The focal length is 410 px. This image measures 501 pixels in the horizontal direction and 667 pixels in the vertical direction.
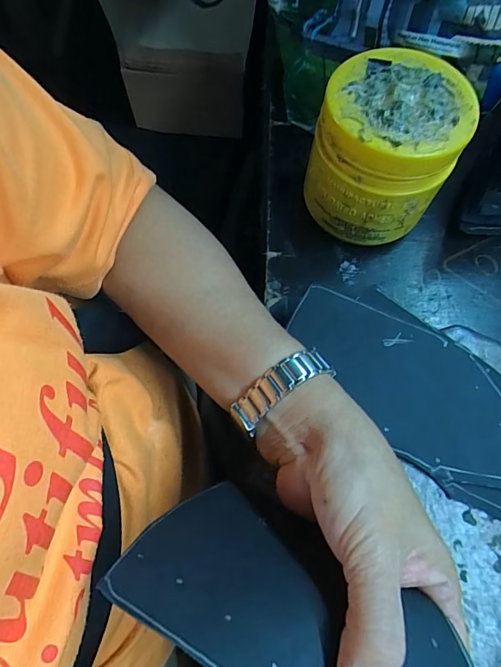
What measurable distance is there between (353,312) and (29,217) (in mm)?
190

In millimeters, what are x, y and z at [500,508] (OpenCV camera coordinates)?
(147, 103, 240)

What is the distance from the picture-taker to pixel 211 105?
577 millimetres

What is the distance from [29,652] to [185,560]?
0.236 feet

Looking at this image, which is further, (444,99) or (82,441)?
(444,99)

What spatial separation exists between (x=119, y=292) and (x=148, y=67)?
0.432 meters

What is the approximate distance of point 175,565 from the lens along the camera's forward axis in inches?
6.97

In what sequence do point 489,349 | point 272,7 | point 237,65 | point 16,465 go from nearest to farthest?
point 16,465 < point 489,349 < point 272,7 < point 237,65

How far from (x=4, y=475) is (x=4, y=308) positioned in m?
0.062

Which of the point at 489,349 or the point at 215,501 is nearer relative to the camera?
the point at 215,501

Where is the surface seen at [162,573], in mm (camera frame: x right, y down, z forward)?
(-37, 102, 173)

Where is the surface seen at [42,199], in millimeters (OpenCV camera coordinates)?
(-95, -61, 187)

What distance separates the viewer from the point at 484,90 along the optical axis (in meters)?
0.285

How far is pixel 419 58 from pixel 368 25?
60mm

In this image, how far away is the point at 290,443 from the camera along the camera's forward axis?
20.3 cm

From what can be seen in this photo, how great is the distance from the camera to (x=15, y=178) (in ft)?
0.568

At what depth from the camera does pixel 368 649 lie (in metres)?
0.141

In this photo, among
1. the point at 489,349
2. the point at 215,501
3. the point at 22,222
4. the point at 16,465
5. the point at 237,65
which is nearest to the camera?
the point at 16,465

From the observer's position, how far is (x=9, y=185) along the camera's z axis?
171 millimetres

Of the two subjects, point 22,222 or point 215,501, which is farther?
point 215,501

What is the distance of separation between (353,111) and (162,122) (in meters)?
0.471

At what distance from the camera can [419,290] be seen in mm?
308

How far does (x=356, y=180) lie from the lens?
10.02 inches
